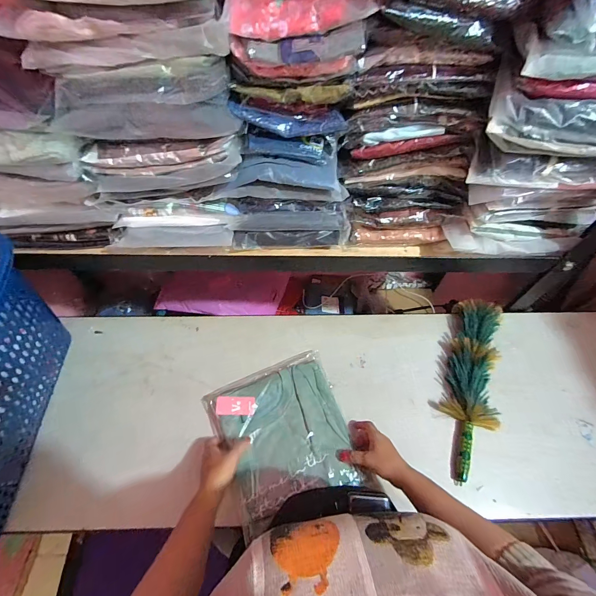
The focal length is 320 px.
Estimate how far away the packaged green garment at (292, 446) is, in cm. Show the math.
Edges: (213, 391), (266, 530)
True span ≈ 30.6 cm
Apparent span = sqrt((266 - 213)^2 + (530 - 391)^2) = 149 px
Depth = focal length * true span / apparent span = 320 * 30.6 / 149 = 65.7 cm
